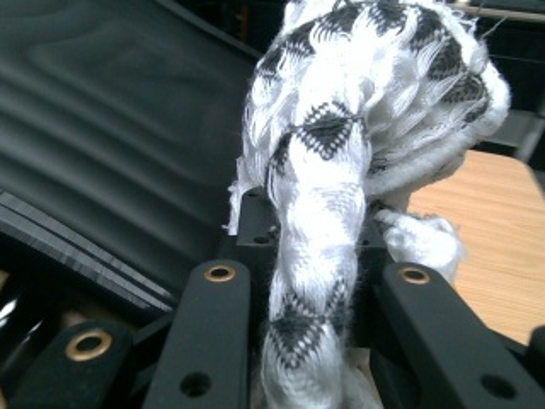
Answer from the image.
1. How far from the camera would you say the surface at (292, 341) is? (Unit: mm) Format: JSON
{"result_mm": 67}
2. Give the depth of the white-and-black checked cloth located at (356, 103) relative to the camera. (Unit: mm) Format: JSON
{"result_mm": 79}
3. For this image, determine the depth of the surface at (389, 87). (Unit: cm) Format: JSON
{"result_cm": 8.3}
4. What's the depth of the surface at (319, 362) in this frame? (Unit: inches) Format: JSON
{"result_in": 2.6}
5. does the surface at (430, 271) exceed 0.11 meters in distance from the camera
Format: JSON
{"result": false}
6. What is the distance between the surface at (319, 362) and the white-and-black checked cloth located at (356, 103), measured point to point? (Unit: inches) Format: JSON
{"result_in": 2.1}
